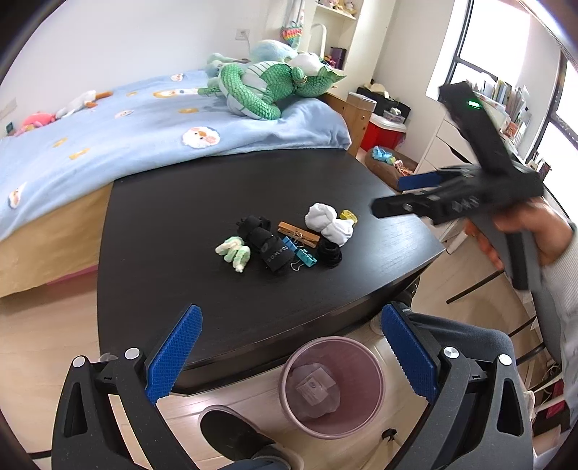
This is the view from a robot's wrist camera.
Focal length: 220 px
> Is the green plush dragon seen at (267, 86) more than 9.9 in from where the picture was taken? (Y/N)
Y
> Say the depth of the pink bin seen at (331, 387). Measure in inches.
19.2 in
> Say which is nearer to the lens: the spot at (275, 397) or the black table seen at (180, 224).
the black table seen at (180, 224)
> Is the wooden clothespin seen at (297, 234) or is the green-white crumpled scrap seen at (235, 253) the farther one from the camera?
the wooden clothespin
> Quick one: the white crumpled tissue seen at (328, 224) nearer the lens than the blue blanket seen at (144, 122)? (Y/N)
Y
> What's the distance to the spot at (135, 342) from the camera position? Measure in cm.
18.1 cm
